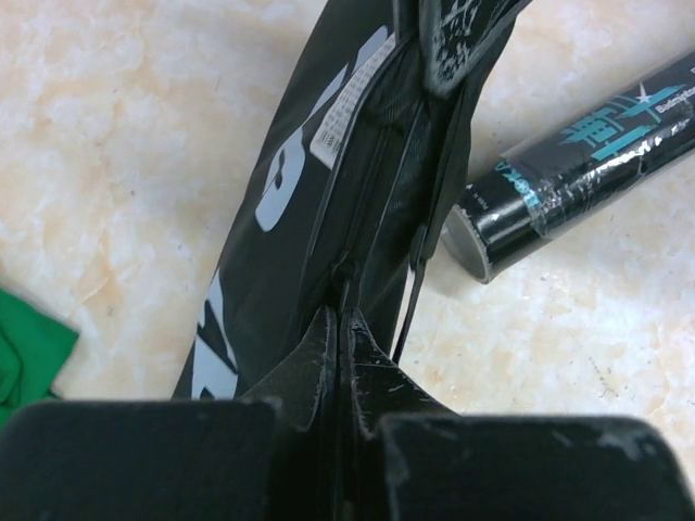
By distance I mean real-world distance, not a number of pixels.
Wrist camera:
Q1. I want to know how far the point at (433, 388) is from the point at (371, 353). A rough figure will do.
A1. Just about 238 mm.

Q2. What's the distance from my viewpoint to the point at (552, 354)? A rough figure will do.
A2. Roughly 331 mm from the viewpoint.

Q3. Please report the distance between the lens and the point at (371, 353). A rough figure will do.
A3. The camera is 105 mm from the point at (371, 353).

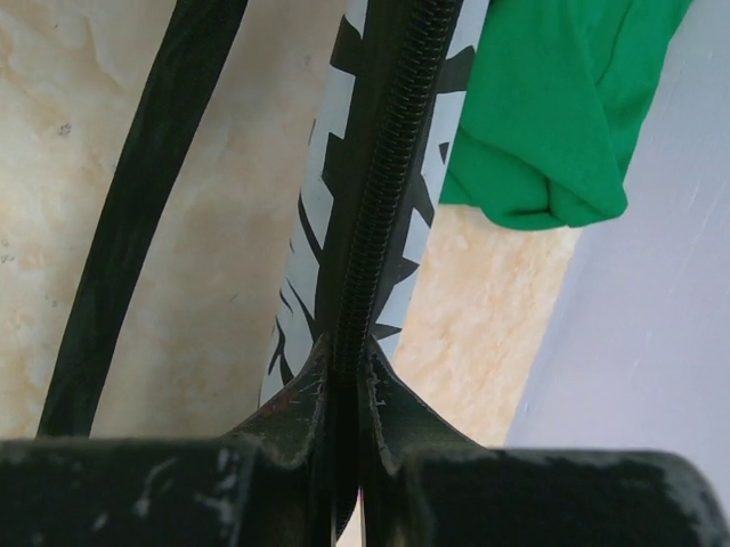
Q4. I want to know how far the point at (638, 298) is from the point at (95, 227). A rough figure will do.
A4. Just about 448 mm.

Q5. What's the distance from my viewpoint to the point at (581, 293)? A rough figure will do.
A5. Roughly 502 mm from the viewpoint.

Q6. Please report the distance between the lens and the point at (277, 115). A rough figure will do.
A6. The camera is 239 mm from the point at (277, 115).

